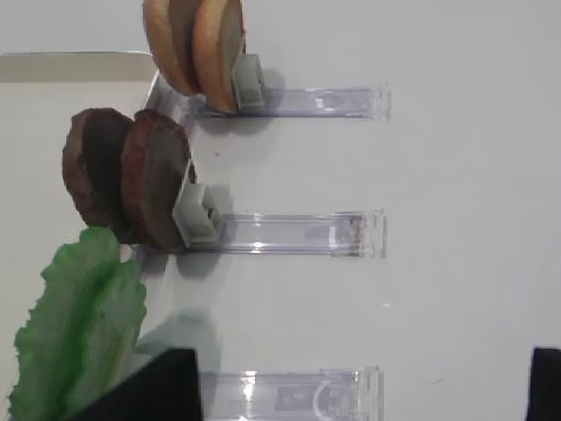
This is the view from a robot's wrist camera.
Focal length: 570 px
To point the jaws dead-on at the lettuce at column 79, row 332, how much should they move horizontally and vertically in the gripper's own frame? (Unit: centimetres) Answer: left: 12.8 cm, then down: 5.7 cm
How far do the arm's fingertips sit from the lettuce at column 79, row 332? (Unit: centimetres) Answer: 19.0 cm
